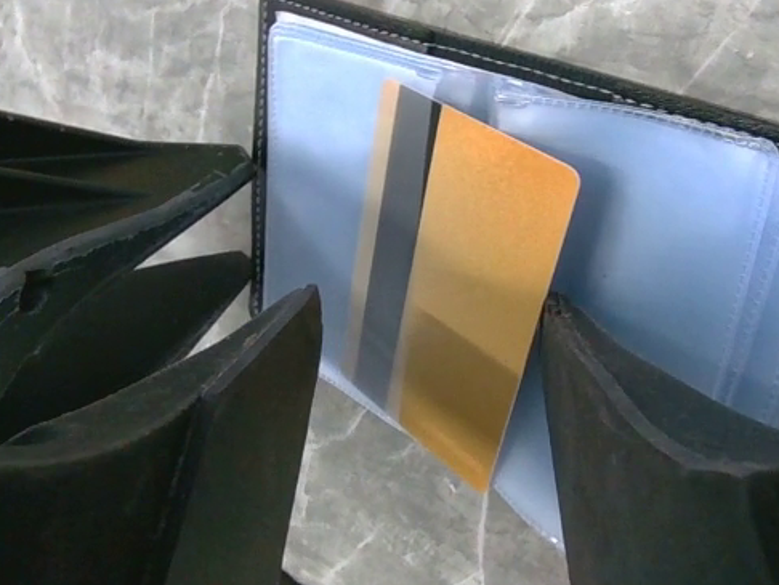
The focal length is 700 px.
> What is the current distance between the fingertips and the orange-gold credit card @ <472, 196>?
about 25 mm
